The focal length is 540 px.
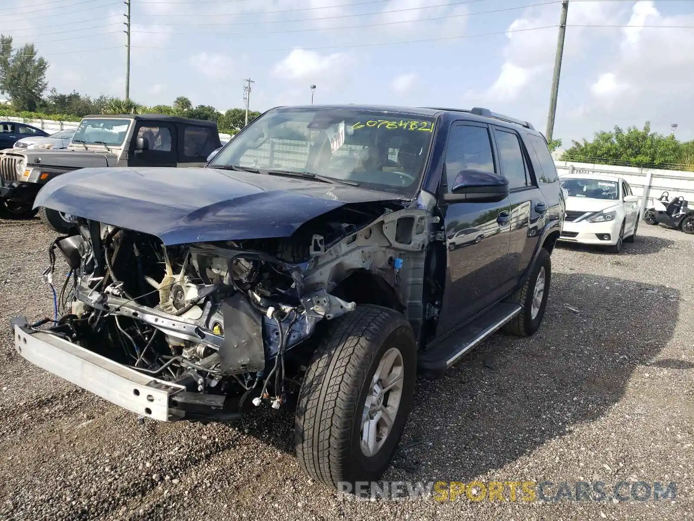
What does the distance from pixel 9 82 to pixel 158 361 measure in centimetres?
6889

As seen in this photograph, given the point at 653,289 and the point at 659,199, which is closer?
the point at 653,289

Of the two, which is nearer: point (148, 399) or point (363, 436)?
point (148, 399)

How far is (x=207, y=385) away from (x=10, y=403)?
1697mm

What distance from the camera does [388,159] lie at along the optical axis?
11.8ft

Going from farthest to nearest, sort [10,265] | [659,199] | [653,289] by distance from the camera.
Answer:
[659,199], [653,289], [10,265]

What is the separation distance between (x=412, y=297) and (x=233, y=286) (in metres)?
1.28

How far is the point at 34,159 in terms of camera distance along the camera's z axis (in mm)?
8641

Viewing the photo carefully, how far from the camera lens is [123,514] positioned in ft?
8.13

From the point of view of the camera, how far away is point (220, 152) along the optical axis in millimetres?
4281

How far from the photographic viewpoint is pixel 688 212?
15.8m

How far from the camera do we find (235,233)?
88.8 inches

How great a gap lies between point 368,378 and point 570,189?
11458 millimetres

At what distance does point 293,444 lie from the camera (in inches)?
125

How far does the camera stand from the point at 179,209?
2371mm

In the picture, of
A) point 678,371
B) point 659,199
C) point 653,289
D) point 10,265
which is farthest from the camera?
point 659,199

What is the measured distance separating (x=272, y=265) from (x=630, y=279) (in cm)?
814

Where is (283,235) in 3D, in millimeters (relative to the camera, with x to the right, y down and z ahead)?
(-267, -107, 2301)

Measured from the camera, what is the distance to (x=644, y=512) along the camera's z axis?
2893 millimetres

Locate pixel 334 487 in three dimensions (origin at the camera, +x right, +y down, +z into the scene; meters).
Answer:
(-0.06, 1.12, 2.69)

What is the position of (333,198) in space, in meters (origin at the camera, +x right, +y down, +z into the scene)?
(-0.07, -0.32, 2.78)

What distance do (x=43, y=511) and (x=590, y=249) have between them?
11.8 meters

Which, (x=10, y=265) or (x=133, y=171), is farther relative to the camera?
(x=10, y=265)
